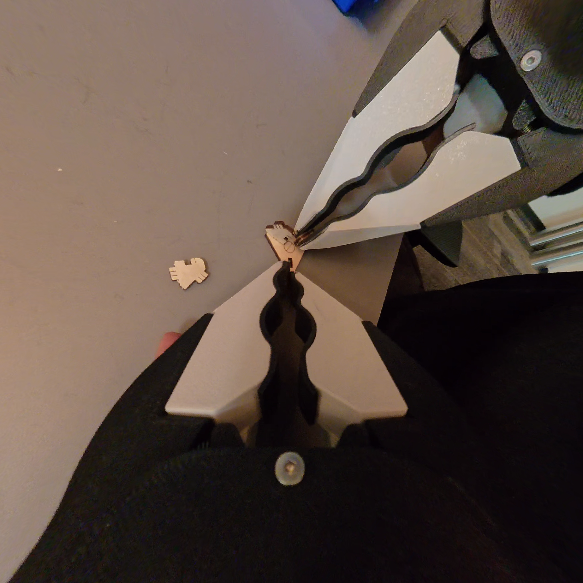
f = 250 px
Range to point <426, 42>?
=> 10.2 cm
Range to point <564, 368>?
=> 15.1 cm
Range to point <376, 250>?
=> 20.2 cm
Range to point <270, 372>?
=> 7.4 cm
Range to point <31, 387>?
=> 9.1 cm
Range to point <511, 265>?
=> 209.0 cm
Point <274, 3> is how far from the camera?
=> 20.7 cm
